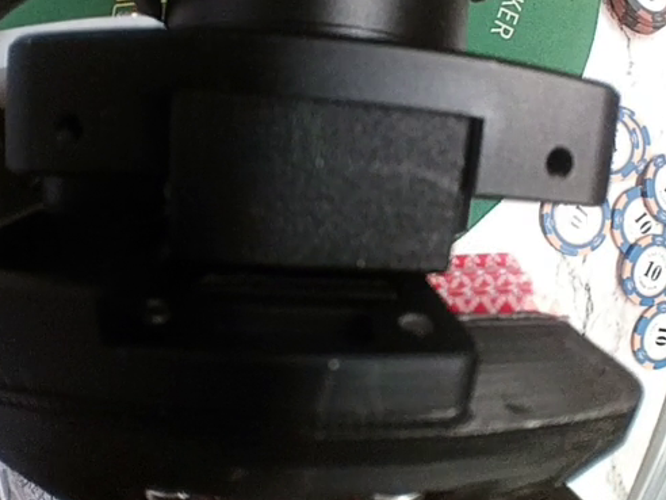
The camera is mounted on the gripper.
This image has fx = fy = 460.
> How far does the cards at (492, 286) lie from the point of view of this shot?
Roughly 65mm.
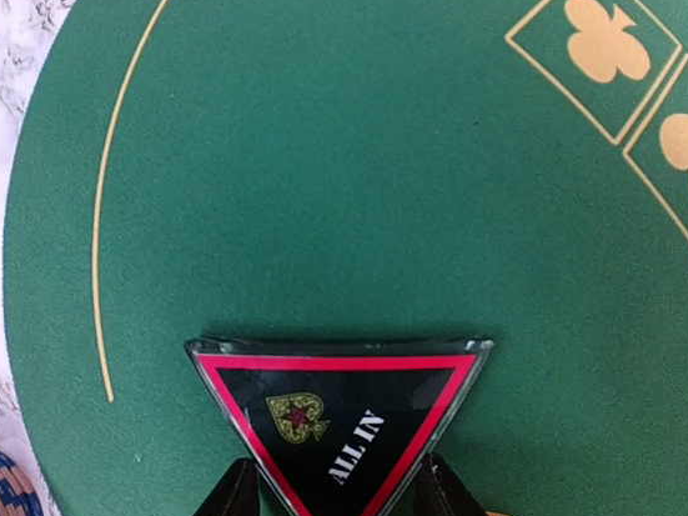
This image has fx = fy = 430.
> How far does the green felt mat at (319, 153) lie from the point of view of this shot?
Roughly 102mm.
